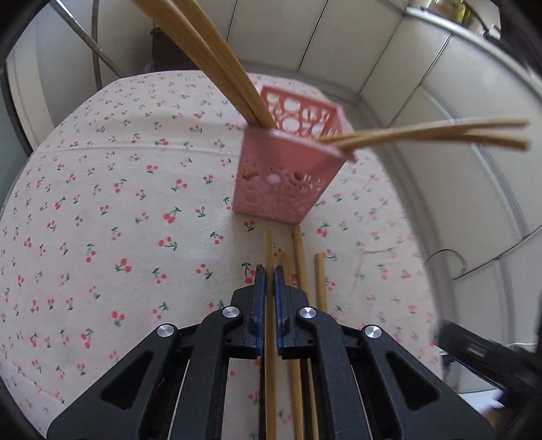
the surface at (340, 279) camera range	19.2 cm.
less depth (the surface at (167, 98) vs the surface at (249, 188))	The surface at (249, 188).
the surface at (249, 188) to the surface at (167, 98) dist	23.9 cm.
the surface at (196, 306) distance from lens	14.8 cm.
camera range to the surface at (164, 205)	18.2 cm.
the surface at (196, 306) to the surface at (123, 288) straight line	6.5 cm.
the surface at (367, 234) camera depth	23.1 cm.
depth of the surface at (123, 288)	13.4 cm.
